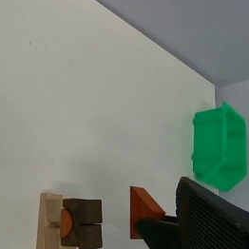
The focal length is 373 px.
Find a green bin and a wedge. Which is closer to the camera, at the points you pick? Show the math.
Green bin: at (219, 146), depth ≈ 80.8 cm
Wedge: at (142, 211), depth ≈ 40.8 cm
Compare the depths: 40.8 < 80.8
Closer to the camera: wedge
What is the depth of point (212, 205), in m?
0.108
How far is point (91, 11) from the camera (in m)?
0.663
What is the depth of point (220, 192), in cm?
94.9
